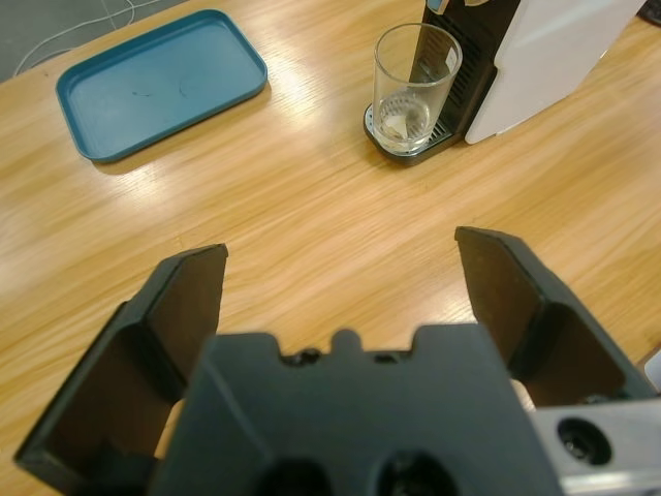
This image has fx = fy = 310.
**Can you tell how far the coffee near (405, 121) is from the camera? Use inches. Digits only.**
11.3

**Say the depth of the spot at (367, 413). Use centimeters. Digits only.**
4.5

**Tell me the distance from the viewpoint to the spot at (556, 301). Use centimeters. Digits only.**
7.2

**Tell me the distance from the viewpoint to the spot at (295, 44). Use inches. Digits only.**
16.0

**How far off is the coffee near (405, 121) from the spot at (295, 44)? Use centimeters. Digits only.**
23.2

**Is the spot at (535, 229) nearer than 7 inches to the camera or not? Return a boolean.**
False

